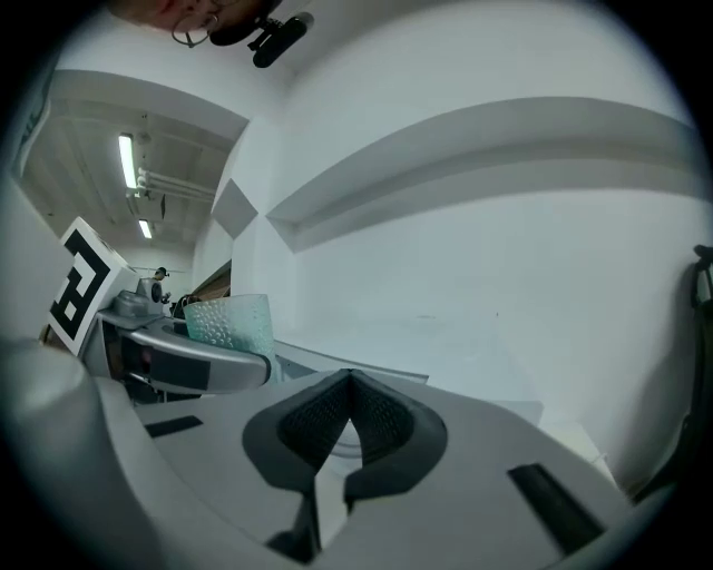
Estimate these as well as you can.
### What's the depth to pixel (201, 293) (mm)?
Around 2619 millimetres.

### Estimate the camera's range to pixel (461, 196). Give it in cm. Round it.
Estimated at 37 centimetres.

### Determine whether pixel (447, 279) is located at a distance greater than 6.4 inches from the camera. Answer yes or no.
yes

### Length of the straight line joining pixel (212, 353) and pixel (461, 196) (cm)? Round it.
The distance is about 54 centimetres.

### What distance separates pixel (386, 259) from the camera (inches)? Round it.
19 inches from the camera.

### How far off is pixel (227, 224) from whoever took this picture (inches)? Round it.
30 inches, roughly.

